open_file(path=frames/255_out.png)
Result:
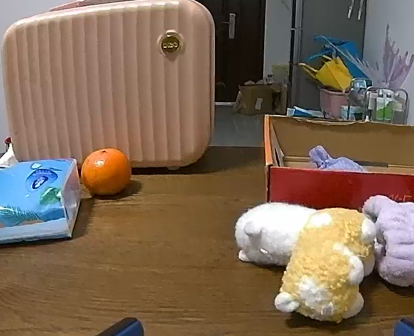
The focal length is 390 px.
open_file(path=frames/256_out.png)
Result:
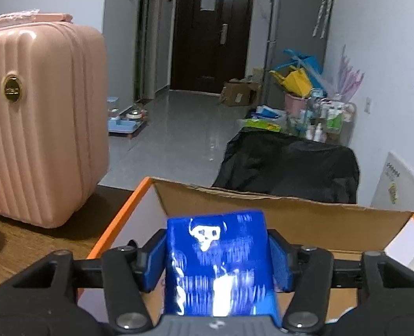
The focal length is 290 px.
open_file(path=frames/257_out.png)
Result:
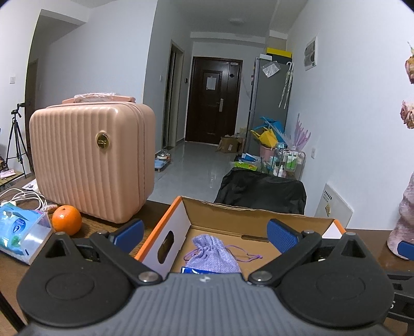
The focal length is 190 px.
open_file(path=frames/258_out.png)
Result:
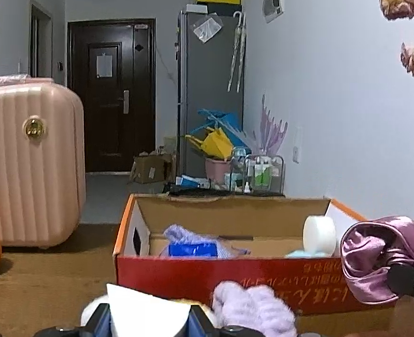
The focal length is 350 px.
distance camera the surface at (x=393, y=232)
8.9 inches.
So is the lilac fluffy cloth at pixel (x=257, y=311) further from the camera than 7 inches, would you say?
Yes.
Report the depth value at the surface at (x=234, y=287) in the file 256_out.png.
4.8 inches.
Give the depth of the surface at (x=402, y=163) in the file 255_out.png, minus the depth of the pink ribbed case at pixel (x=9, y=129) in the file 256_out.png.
12.4 inches.
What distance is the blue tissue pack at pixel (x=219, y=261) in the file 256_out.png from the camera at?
5.2 inches.
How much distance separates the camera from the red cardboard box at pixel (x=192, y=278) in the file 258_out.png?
12.8 inches.
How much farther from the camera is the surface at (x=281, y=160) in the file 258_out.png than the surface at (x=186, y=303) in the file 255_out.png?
73.5 inches.
